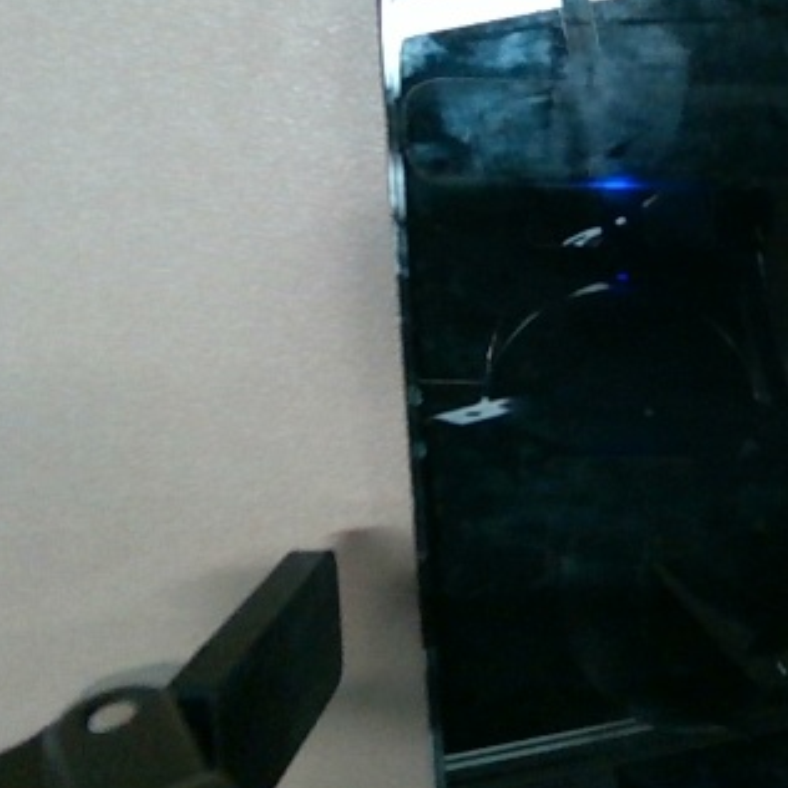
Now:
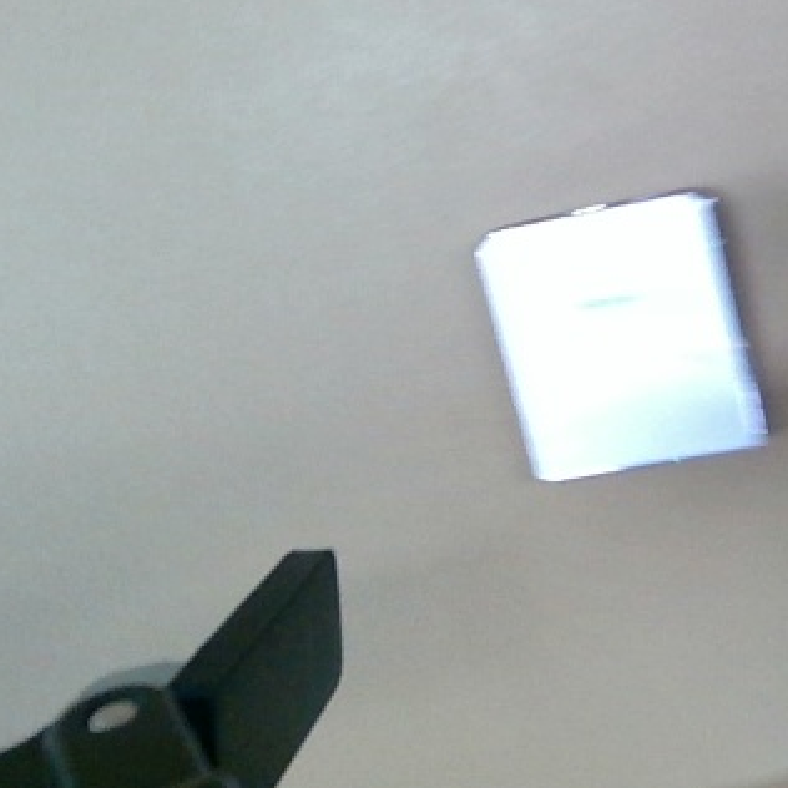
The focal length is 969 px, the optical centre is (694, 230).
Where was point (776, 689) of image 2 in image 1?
out of view
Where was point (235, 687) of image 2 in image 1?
on the gripper
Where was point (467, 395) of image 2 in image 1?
[250, 511]
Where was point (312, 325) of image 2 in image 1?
out of view
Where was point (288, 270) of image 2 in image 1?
out of view
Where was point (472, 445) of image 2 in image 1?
hidden
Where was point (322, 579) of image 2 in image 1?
on the gripper
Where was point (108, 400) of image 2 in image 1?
out of view
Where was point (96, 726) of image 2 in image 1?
on the gripper
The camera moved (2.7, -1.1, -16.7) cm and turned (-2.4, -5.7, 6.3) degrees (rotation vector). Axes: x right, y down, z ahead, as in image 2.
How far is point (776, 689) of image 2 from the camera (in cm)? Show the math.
Same point in image 1: out of view, so can't triangulate
Depth: about 33.5 cm
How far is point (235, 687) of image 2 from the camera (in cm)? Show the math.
Same point in image 1: it moves with the camera, so can't triangulate
Depth: about 11.6 cm
